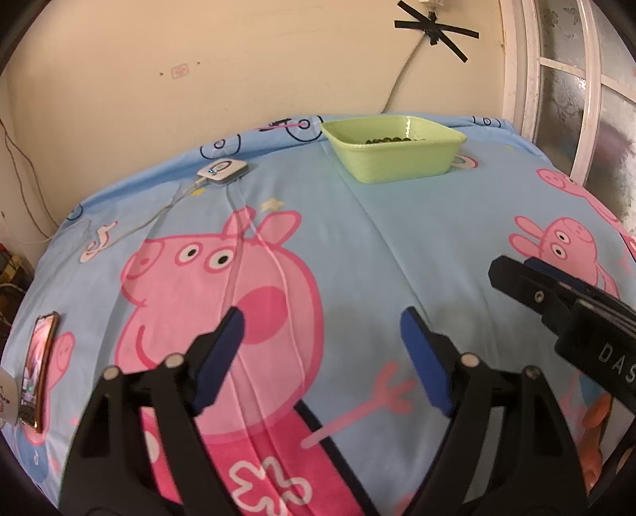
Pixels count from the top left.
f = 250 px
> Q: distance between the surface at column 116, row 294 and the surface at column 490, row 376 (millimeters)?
approximately 303 mm
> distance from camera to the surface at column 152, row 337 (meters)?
approximately 0.153 m
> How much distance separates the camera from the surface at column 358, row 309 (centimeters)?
approximately 15.8 cm
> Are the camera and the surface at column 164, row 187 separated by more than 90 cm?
no
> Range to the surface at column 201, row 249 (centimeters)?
approximately 22.6 cm
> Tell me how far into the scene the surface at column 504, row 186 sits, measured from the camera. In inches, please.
approximately 10.1 in
